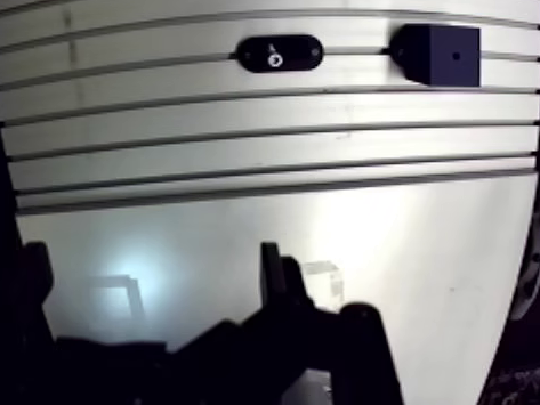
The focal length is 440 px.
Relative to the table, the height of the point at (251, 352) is 18 in.
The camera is 21 in above the table.
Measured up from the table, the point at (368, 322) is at 18 in.
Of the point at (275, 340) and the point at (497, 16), the point at (275, 340) is higher.
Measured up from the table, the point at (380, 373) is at 19 in.
